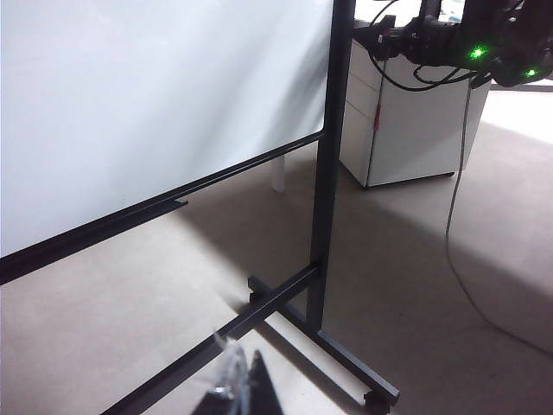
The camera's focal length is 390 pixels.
estimated depth of the white cabinet = 62.5 inches.
farther of the spot at pixel (515,105) and the spot at pixel (178,399) = The spot at pixel (515,105).
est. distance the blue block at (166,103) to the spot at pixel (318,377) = Can't see any blue block.
